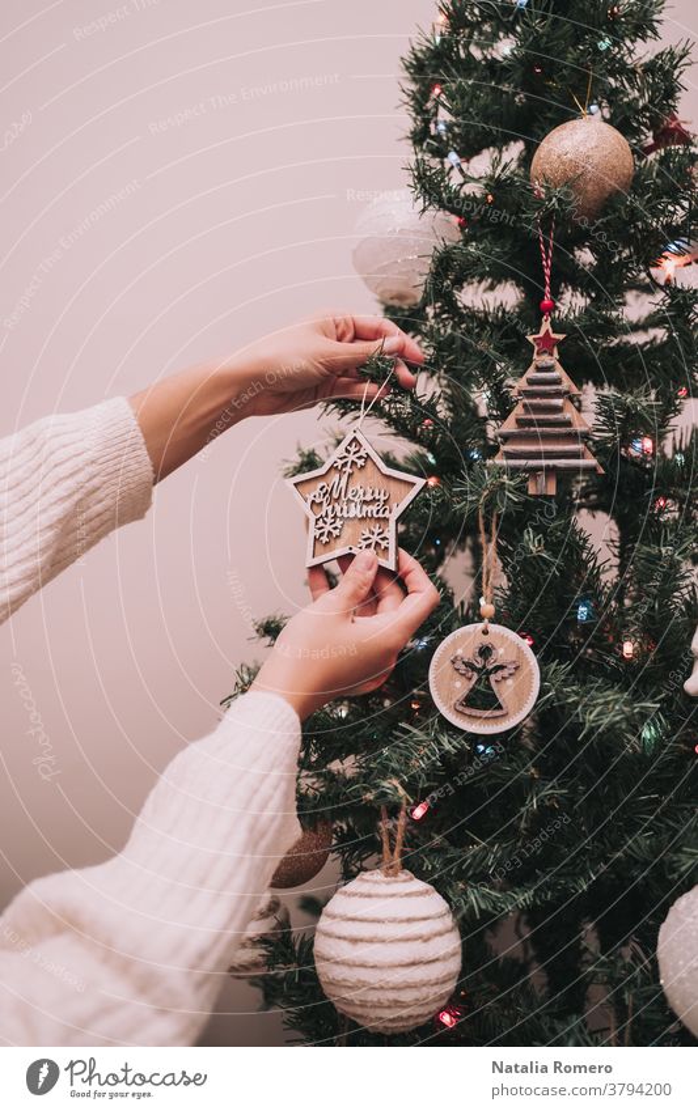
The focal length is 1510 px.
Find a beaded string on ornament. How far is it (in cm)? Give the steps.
Location: (487, 568)
Endpoints: (481, 505), (486, 635)
Size in pixels = sqrt((486 - 481)^2 + (635 - 505)^2) = 130 px
Real size: about 8.6 cm
Distance from the camera = focal length * real size / size in pixels = 1510 * 8.6 / 130 = 99.9 cm
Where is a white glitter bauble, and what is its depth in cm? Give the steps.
Location: (388, 952)
Endpoints: (379, 870), (396, 1033)
Size in pixels = sqrt((396 - 379)^2 + (1033 - 870)^2) = 164 px
Real size: about 10.0 cm
Distance from the camera = focal length * real size / size in pixels = 1510 * 10.0 / 164 = 92.1 cm
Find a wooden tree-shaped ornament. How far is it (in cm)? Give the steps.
Location: (545, 422)
Endpoints: (545, 319), (546, 492)
Size in pixels = sqrt((546 - 545)^2 + (492 - 319)^2) = 173 px
Real size: about 11.4 cm
Distance from the camera = focal length * real size / size in pixels = 1510 * 11.4 / 173 = 99.5 cm
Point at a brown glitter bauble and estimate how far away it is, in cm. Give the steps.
Location: (584, 162)
Endpoints: (536, 151), (631, 176)
Size in pixels = sqrt((631 - 536)^2 + (176 - 151)^2) = 98 px
Real size: about 6.5 cm
Distance from the camera = focal length * real size / size in pixels = 1510 * 6.5 / 98 = 100.2 cm
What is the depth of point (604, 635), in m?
1.008
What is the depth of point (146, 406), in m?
1.070
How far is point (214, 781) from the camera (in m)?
0.875
